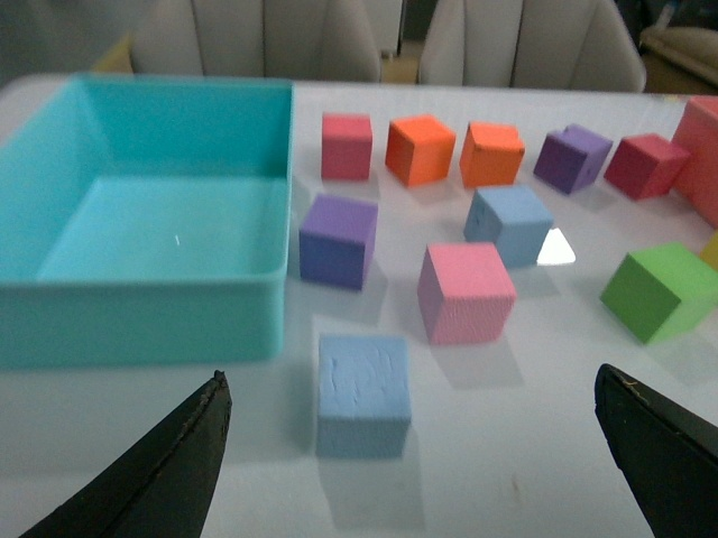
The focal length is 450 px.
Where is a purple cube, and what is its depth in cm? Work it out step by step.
Location: (338, 232)
Edge pixels: (328, 283), (344, 199)
Apparent size = sqrt((344 - 328)^2 + (283 - 199)^2) = 86 px
Real size ≈ 7.8 cm
Distance = focal length * real size / apparent size = 450 * 7.8 / 86 = 40.8 cm
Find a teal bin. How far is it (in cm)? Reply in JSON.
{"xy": [123, 240], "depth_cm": 44.5}
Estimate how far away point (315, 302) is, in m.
0.405
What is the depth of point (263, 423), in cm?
31.8
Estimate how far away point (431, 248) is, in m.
0.374
